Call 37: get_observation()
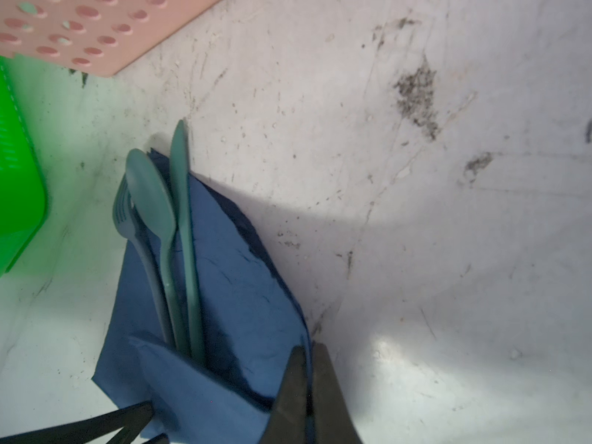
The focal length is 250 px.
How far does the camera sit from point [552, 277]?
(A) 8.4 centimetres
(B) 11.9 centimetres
(A)

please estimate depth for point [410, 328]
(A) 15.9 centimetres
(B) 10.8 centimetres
(B)

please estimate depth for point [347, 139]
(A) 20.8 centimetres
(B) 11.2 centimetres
(B)

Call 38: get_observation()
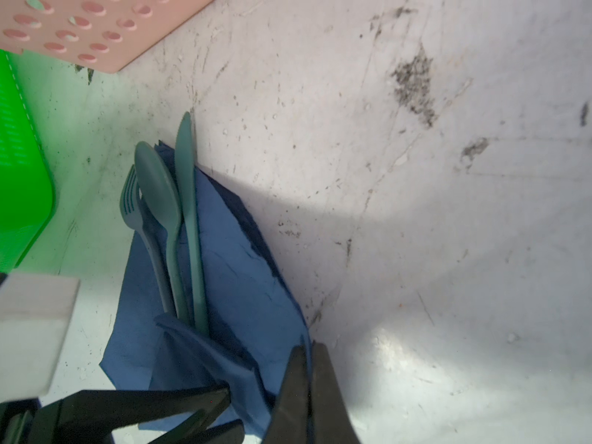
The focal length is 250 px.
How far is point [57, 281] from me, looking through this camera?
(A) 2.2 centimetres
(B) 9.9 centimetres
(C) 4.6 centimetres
(B)

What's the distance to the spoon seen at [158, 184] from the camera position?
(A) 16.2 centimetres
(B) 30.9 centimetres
(A)

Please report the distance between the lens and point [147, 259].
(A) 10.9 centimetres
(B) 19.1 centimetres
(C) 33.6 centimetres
(B)

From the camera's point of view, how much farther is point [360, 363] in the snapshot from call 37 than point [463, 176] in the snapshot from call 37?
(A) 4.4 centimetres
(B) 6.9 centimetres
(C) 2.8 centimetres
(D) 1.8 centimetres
(C)

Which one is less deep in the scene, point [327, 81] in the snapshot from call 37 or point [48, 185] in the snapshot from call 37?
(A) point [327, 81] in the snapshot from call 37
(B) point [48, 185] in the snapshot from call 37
(A)

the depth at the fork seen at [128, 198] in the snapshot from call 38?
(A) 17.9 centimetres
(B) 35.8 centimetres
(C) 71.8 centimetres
(A)

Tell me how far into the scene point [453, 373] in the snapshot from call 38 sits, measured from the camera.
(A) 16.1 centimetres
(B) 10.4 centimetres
(B)

